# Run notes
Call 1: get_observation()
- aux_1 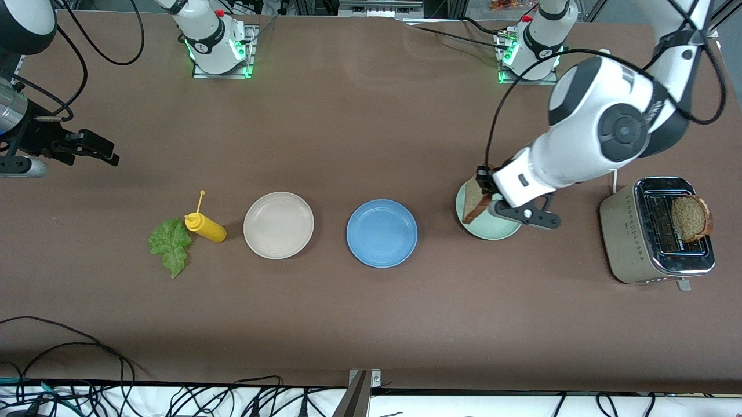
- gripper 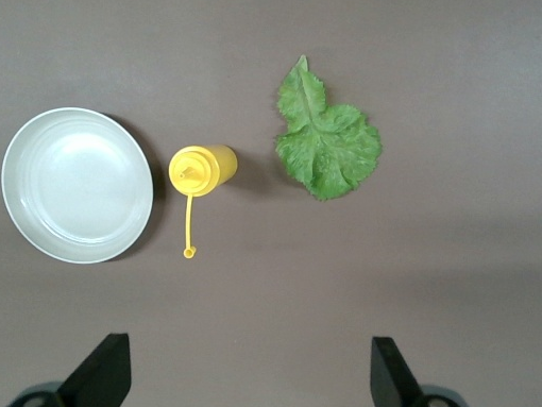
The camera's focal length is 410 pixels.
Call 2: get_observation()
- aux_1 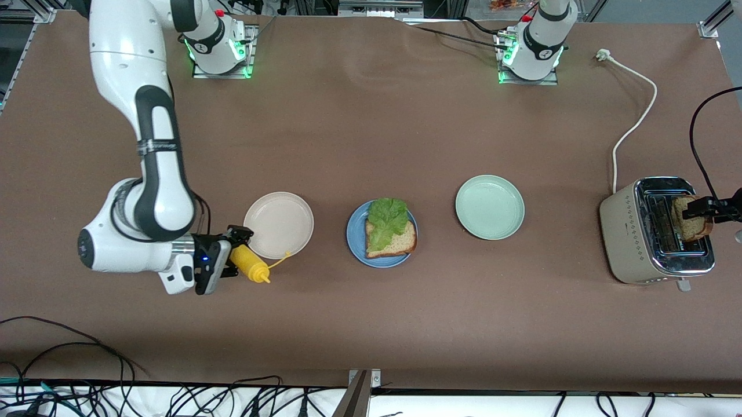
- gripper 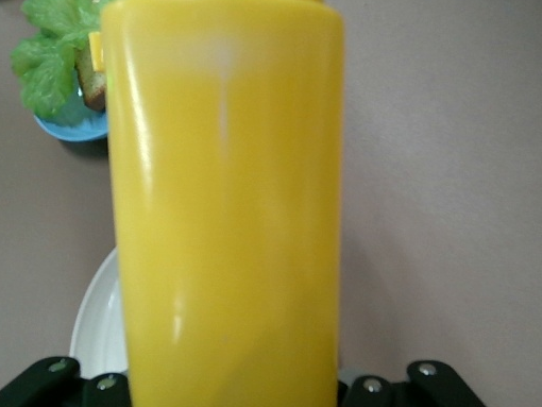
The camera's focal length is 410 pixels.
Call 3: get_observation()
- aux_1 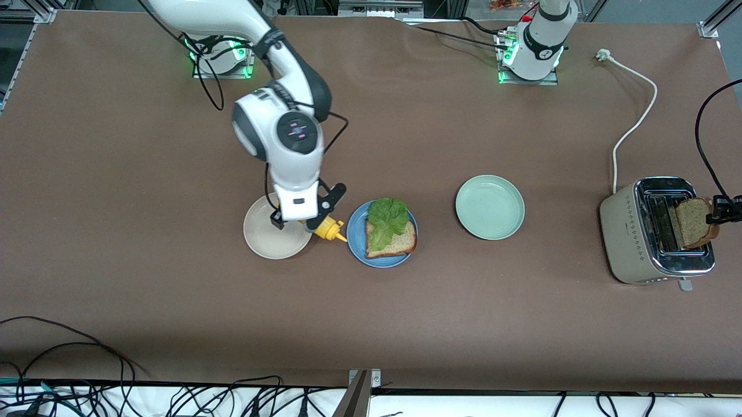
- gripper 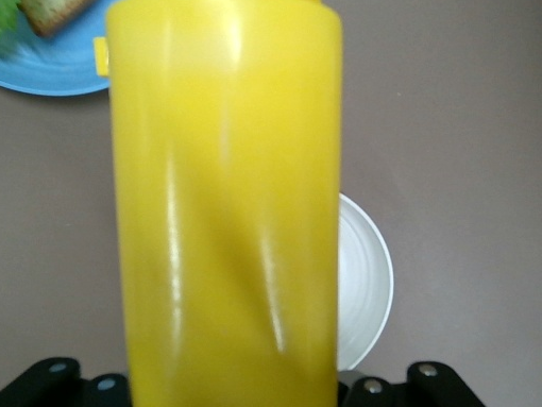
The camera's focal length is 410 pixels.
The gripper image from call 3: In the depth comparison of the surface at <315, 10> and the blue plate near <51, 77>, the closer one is the surface at <315, 10>.
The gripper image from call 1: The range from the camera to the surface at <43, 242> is 54.1 cm.
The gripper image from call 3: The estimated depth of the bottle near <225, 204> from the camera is 7.4 cm.
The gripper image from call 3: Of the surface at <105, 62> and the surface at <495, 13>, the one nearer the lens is the surface at <105, 62>.
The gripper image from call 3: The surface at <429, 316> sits 38.2 cm from the camera.
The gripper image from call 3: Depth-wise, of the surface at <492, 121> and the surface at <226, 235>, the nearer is the surface at <226, 235>.
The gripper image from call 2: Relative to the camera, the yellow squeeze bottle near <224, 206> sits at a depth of 7.5 cm.
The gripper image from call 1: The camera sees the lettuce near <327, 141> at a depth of 49.5 cm.
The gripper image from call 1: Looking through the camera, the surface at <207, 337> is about 56.5 cm away.
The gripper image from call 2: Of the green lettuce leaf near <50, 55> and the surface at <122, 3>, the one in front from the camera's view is the surface at <122, 3>.
